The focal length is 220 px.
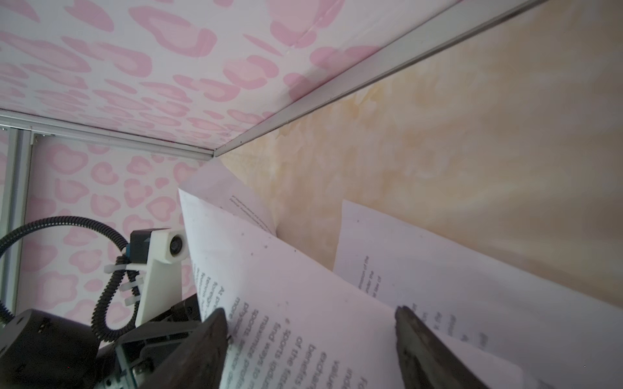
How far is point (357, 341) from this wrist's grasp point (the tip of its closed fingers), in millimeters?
22

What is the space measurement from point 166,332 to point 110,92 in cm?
36.3

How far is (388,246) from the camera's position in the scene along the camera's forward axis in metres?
0.14

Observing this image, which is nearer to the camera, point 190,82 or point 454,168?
point 454,168

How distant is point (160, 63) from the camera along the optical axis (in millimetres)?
241

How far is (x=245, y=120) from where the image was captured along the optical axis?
38.9 cm

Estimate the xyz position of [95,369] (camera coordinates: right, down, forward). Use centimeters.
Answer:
(-20.3, 15.3, 20.5)

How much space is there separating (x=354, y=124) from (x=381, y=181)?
2.03 inches

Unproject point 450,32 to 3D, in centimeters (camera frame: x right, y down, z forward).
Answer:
(8.2, -8.9, 12.6)

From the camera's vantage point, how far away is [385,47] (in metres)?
0.17

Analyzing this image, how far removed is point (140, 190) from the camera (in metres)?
0.64

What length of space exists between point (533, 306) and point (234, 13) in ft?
0.78

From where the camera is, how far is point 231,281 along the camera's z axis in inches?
3.97

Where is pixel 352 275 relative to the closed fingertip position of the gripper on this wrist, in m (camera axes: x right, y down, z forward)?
(0.033, 0.006, 0.070)

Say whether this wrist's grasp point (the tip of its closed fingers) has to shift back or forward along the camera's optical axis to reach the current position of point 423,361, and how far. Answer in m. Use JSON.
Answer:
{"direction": "back", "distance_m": 0.024}

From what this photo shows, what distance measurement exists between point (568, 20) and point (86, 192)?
0.85 meters

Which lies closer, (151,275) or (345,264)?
(345,264)

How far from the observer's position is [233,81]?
0.26m

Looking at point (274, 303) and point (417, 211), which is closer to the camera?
point (274, 303)

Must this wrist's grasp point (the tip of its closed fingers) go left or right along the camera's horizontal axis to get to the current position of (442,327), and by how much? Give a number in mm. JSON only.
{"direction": "right", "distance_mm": 69}

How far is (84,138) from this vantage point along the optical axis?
546mm

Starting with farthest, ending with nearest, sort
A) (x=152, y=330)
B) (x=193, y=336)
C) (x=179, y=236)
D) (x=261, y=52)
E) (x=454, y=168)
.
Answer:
(x=179, y=236) → (x=261, y=52) → (x=152, y=330) → (x=454, y=168) → (x=193, y=336)

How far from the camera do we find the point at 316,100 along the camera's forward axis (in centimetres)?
24.0

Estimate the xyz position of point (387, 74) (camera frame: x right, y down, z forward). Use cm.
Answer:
(5.6, -8.2, 15.6)

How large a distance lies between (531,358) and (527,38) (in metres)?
0.12

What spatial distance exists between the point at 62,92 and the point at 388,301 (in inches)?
21.79

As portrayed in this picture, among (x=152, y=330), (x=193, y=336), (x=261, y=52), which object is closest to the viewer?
(x=193, y=336)
